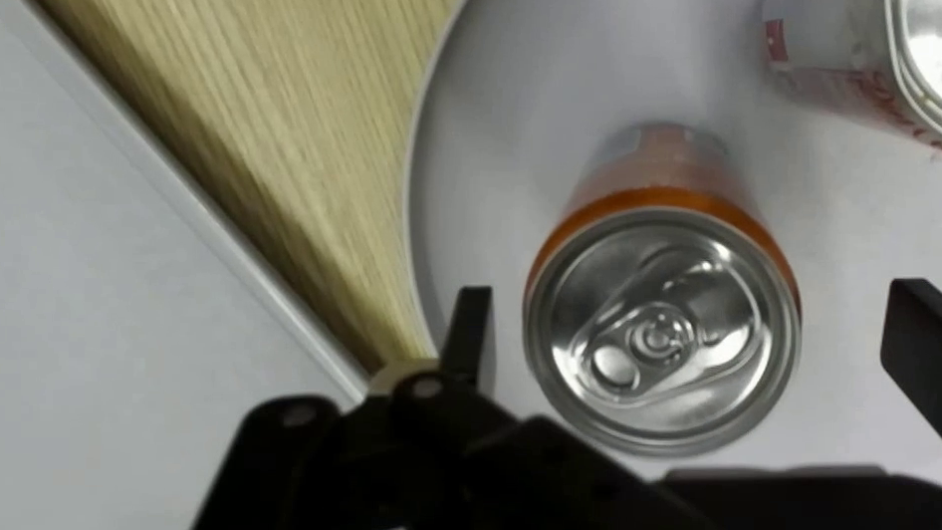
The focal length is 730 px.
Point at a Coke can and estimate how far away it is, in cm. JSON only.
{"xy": [659, 286], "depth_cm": 14.2}
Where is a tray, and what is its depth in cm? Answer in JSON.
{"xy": [601, 40], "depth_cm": 22.9}
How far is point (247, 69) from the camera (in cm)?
24.7
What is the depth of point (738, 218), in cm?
14.0
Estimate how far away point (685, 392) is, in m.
0.146
